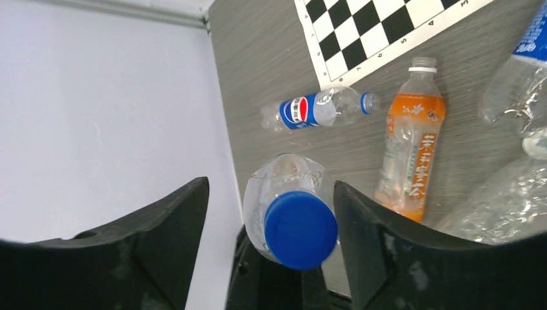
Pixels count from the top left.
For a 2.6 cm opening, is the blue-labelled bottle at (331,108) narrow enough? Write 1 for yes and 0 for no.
0
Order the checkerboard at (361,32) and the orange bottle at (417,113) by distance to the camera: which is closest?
orange bottle
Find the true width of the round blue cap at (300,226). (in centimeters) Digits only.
3.0
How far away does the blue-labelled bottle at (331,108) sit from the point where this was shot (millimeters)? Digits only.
414
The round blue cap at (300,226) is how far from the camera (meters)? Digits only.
0.110
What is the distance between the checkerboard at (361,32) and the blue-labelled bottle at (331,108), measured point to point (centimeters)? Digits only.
12.3
